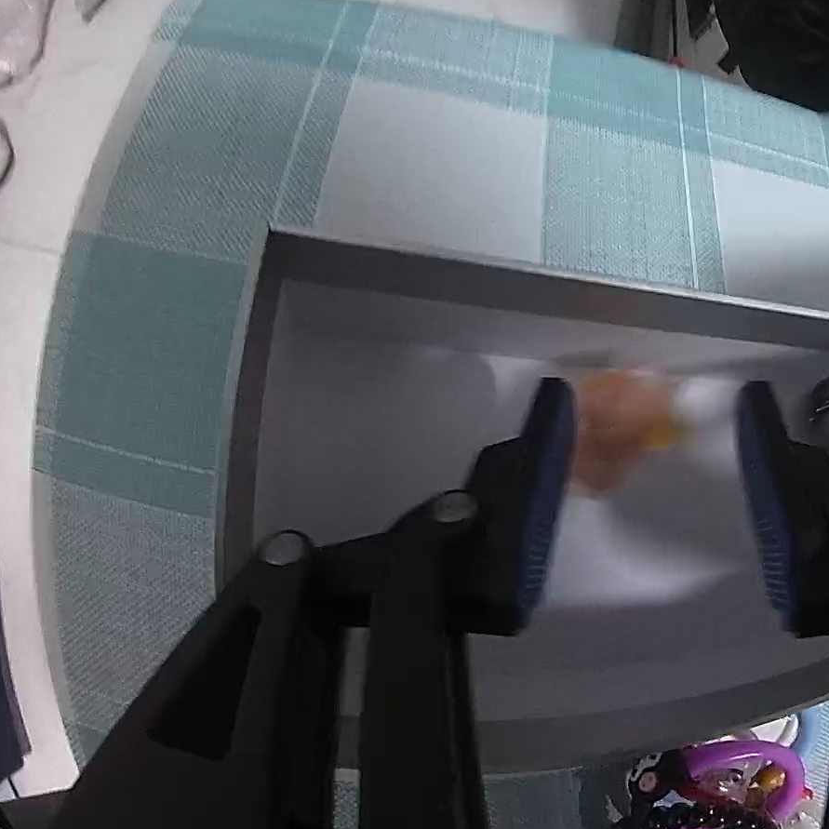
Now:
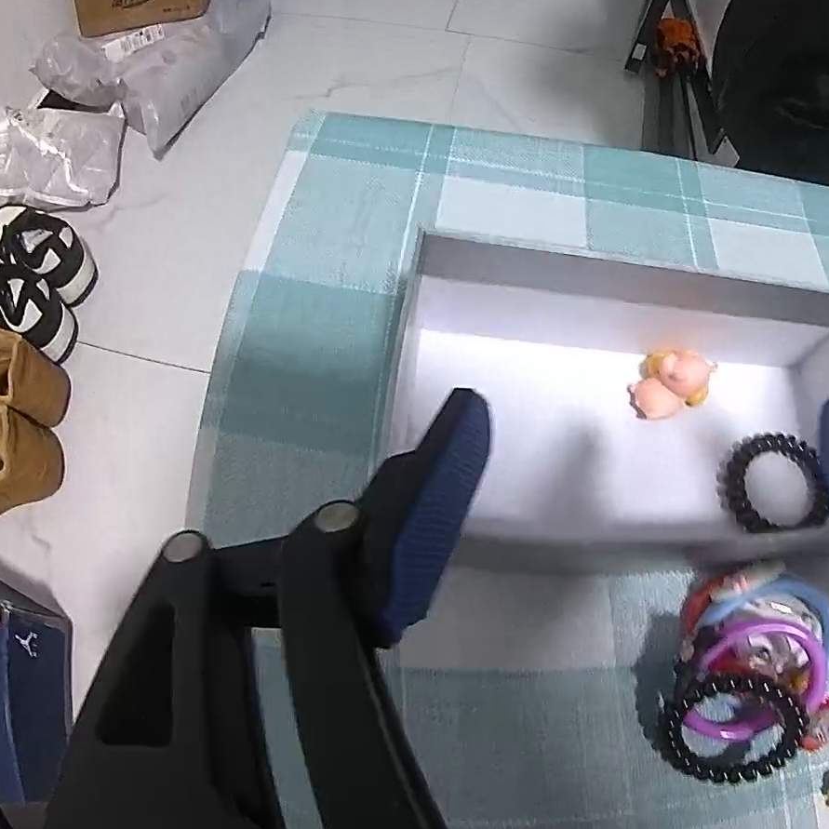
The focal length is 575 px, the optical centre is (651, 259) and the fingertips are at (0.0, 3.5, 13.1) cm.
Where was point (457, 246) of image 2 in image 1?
[319, 246]
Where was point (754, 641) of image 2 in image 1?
[724, 766]
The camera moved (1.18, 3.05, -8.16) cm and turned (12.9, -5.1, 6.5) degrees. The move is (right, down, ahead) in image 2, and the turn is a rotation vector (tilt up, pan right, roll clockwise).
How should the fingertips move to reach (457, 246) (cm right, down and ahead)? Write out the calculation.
Same point in image 1: (319, 246)
Lens distortion: large, but it mostly cancels out here
With the camera's turn undone = (319, 246) rotated by (-12.9, 5.1, -6.5) degrees = (384, 409)
Parallax in y = 409 − 246 = 163 px
Pixels from centre = 409 − 259 = 150 px
Depth = (focal length × move down − pixels from centre × move ahead) / parallax = (575 × 3.05 − 150 × (-8.16)) / 163 = (1753.75 − (-1224)) / 163 = 2977.75 / 163 = 18.3 cm
Right of the camera ≈ -6.4 cm
Down from the camera ≈ -0.5 cm
From the fingertips = (right, down, depth) − fingertips = (-6.4, -0.5, 18.3) − (0.0, 3.5, 13.1) = (-6.4, -4.0, 5.2) cm
Between the fingers? no
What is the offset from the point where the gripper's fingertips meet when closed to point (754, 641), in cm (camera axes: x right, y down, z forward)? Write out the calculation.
Same point in image 1: (724, 766)
Lens distortion: too large to triangulate
Depth by eye ≈ 16.1 cm
Right of the camera ≈ 3.5 cm
Down from the camera ≈ 12.9 cm
From the fingertips = (right, down, depth) − fingertips = (3.5, 12.9, 16.1) − (0.0, 3.5, 13.1) = (3.5, 9.4, 3.0) cm
Between the fingers? no
